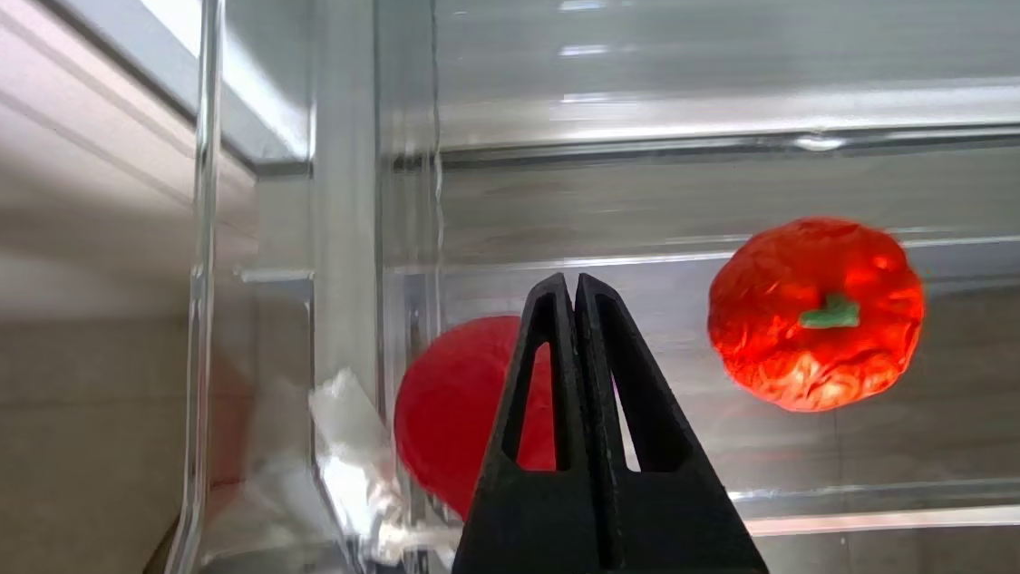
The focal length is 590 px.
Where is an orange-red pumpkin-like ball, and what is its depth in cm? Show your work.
Position in the image: (815, 314)
Opposite edges: (715, 347), (918, 280)
Size in pixels = √((918 - 715)² + (347 - 280)²) = 214 px
True size ≈ 7.2 cm
Depth = focal length × true size / size in pixels = 590 × 7.2 / 214 = 19.9 cm
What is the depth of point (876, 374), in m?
0.20
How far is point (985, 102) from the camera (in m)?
0.31
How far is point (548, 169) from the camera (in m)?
0.35
